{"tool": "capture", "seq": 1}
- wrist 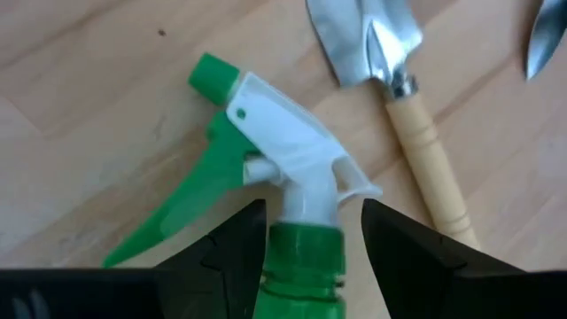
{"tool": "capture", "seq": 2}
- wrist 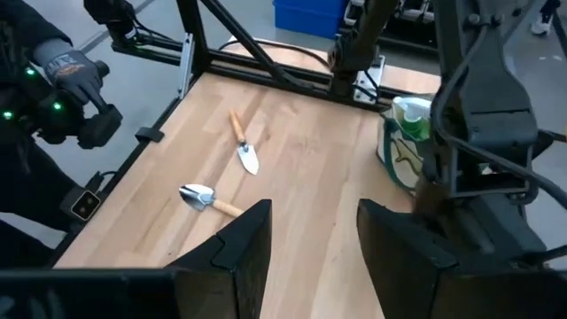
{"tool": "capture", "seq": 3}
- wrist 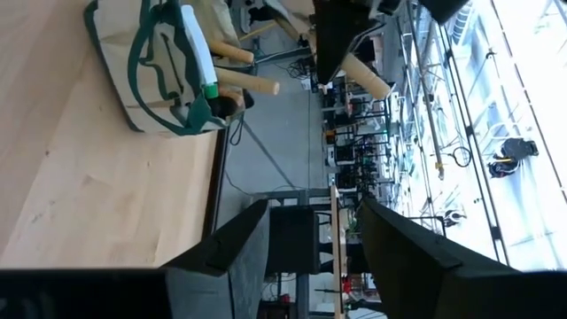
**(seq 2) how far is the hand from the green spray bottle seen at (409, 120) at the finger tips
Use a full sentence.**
From the fingertips, the distance to the green spray bottle seen at (409, 120) comes to 42.2 centimetres.

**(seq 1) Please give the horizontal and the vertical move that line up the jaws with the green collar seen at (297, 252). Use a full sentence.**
Aiming the tool tip at the green collar seen at (297, 252) without moving forward requires 0.7 centimetres to the left and 0.4 centimetres down.

